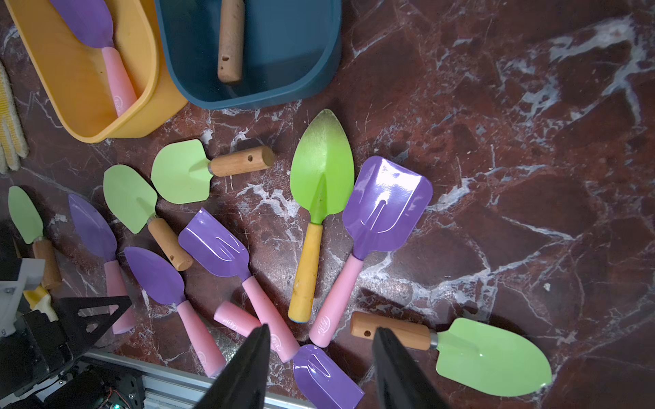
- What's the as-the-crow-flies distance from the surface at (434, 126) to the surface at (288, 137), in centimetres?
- Around 15.1 centimetres.
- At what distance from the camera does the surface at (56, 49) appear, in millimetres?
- 280 millimetres, roughly.
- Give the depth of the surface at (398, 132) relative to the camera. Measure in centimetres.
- I'd estimate 23.0 centimetres.
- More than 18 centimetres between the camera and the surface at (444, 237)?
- yes
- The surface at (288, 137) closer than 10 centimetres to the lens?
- no
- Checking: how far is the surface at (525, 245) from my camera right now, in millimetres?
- It's roughly 215 millimetres from the lens.
